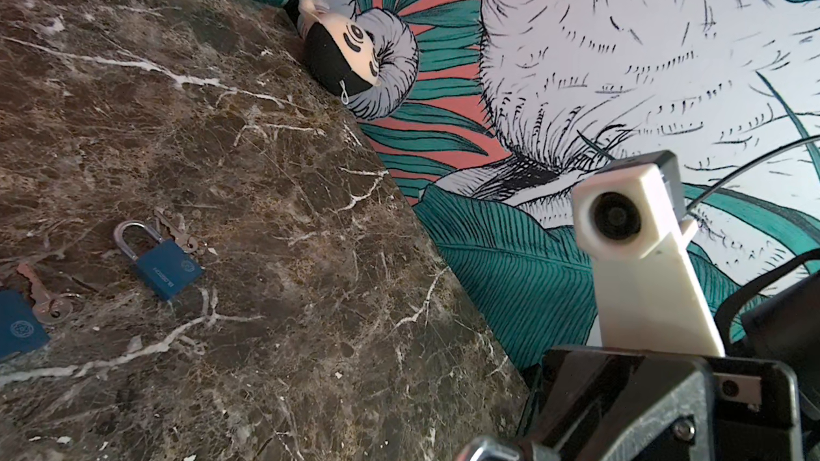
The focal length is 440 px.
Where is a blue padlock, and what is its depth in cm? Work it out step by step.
Pixel: (164, 265)
Edge pixels: (120, 223), (185, 287)
Apparent size = sqrt((185 - 120)**2 + (287 - 223)**2) = 91 px
True size ~ 6.9 cm
Distance = focal length * true size / apparent size = 440 * 6.9 / 91 = 33.4 cm
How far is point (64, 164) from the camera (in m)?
0.326
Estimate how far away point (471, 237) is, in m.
0.776
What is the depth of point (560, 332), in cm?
76.5
